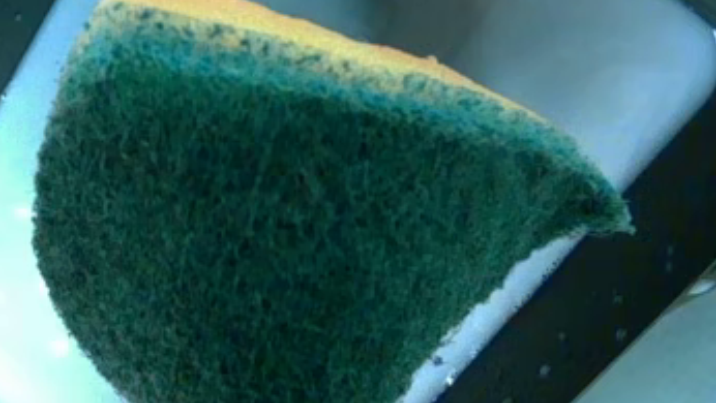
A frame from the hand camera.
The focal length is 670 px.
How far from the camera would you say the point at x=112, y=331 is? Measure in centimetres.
6.9 centimetres

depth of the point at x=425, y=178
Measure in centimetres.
6.8 centimetres

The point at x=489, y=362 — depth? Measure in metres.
0.223 metres

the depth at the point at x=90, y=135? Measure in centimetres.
6.3 centimetres

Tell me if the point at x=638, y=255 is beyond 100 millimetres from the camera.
yes

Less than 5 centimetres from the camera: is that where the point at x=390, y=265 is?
no

